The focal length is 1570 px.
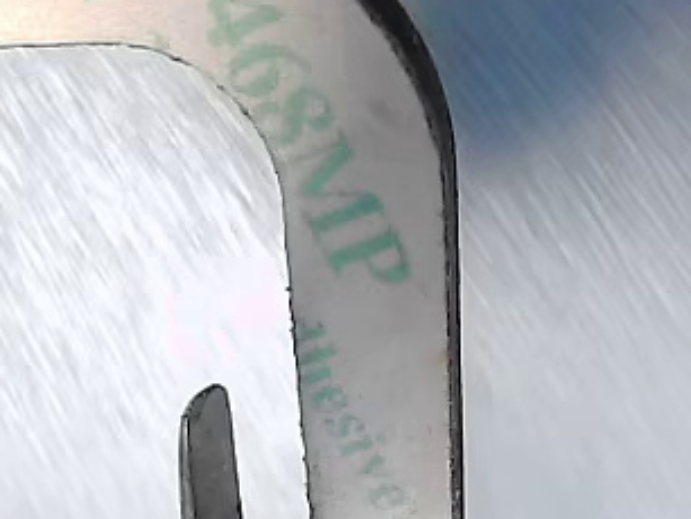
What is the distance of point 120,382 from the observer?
167 mm

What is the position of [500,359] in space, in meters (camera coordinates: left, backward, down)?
(-0.016, -0.165, 0.011)

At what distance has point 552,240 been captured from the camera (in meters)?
0.156

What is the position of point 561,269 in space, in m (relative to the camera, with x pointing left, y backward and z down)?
(-0.022, -0.158, 0.001)

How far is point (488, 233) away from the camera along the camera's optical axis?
15.6cm

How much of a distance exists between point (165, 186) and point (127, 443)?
0.115 ft

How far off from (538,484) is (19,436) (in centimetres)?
5.9

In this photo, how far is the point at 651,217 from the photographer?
0.154m

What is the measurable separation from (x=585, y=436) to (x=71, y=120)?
6.6 centimetres

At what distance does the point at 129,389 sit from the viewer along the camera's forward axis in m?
0.168

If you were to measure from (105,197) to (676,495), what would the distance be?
74 mm

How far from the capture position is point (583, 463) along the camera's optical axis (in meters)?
0.173

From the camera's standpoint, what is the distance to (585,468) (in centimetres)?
17.3

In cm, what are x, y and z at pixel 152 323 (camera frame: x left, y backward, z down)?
(2.0, -16.3, 0.7)

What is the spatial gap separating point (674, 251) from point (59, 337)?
6.5cm

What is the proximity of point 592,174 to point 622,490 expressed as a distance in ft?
0.141

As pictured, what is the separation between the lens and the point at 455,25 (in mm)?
142

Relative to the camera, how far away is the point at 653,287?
6.27 inches
